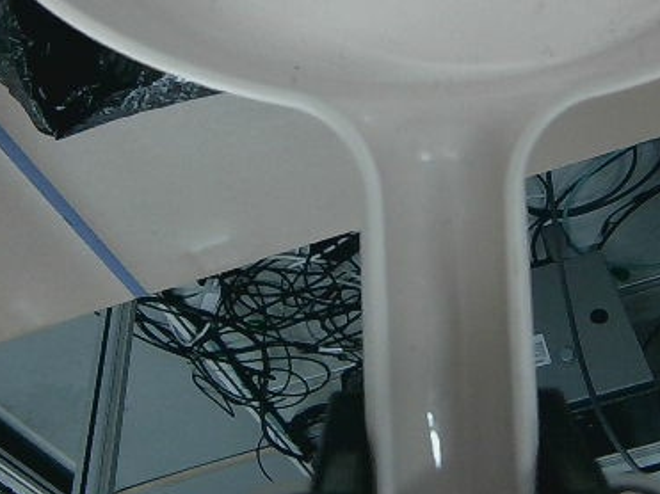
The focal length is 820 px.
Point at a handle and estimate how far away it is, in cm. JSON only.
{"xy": [447, 320], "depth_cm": 14.2}
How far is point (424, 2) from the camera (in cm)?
20.2
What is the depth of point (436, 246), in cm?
14.6
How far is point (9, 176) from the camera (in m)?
0.512
